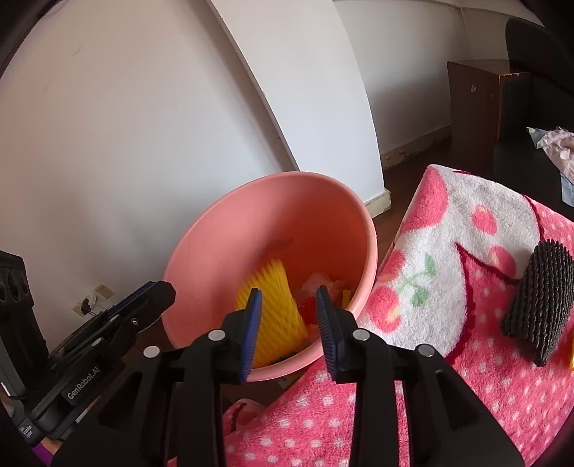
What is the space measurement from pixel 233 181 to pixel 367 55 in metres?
0.73

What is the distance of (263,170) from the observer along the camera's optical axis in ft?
2.32

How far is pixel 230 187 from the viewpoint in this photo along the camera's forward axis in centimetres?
71.2

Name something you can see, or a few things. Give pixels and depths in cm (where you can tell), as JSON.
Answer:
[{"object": "brown cabinet", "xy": [470, 101]}, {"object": "pink plastic basin", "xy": [251, 230], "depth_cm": 31.7}, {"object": "black foam net", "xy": [538, 298]}, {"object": "pink dotted blanket", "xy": [484, 374]}]

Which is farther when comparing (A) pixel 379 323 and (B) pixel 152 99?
(B) pixel 152 99

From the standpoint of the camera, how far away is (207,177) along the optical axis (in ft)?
2.17

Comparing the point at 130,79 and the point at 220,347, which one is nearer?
the point at 220,347

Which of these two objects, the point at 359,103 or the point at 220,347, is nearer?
the point at 220,347

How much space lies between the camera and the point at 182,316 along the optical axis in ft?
0.69

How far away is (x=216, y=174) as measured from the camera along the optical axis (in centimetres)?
66.6

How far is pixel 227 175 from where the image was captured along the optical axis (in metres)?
0.68

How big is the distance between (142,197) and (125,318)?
67.6cm

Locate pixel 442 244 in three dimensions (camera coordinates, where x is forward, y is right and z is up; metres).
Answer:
(0.158, 0.133, -0.007)

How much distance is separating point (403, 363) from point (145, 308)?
147mm

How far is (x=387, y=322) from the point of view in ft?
0.46

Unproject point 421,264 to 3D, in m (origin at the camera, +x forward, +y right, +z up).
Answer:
(0.155, 0.108, -0.023)

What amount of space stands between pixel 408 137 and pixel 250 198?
40.01 inches

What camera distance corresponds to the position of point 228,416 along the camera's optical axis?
0.21m
